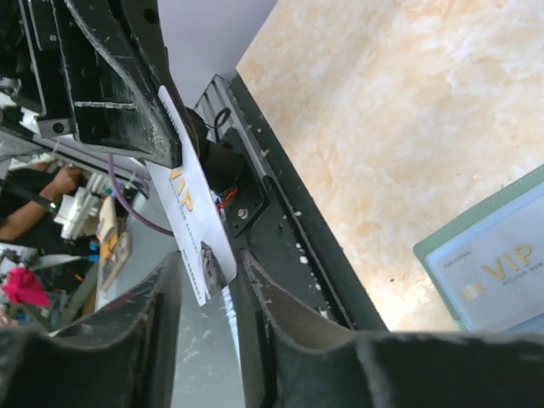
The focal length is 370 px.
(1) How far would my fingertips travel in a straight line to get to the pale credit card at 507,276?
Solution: 182 mm
